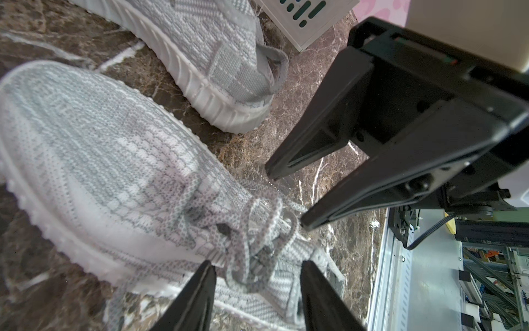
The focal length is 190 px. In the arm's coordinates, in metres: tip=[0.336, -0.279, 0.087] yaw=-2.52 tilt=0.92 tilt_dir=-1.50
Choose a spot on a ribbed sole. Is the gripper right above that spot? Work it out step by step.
Ribbed sole: at (226, 114)
Going straight down, the gripper lands at: (208, 251)
Offset right in the picture: about -0.006 m, after correcting for the viewing angle (in raw pixels, the point is right of the landing spot)
Offset up in the picture: about 0.099 m
Picture right, in the arm's axes = (cos(yaw), sin(yaw)) = (cos(-2.52), sin(-2.52)) = (-0.813, -0.582)
Picture up, in the arm's axes = (-sin(yaw), cos(yaw)) = (0.582, -0.813)
Move = offset right * picture right + offset up * picture up = -0.006 * (-0.813, -0.582) + 0.099 * (0.582, -0.813) = (0.062, -0.077) m
Goal = tip + move = (0.336, -0.279) + (0.062, -0.077) = (0.398, -0.356) m
Length of the move = sqrt(0.062^2 + (-0.077)^2) = 0.099 m
Lined up (within 0.02 m)? 0.099 >= 0.02, so no
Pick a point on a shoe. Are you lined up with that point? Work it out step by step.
Shoe: at (125, 191)
Going straight down, the gripper lands at: (208, 251)
Offset right in the picture: about -0.062 m
Offset up in the picture: about 0.037 m
Picture right, in the arm's axes = (cos(yaw), sin(yaw)) = (cos(-2.52), sin(-2.52)) = (-0.813, -0.582)
Picture up, in the arm's axes = (-sin(yaw), cos(yaw)) = (0.582, -0.813)
Move = offset right * picture right + offset up * picture up = -0.062 * (-0.813, -0.582) + 0.037 * (0.582, -0.813) = (0.072, 0.006) m
Goal = tip + move = (0.336, -0.279) + (0.072, 0.006) = (0.408, -0.273) m
Length of the move = sqrt(0.072^2 + 0.006^2) = 0.072 m
Lined up (within 0.02 m)? 0.072 >= 0.02, so no
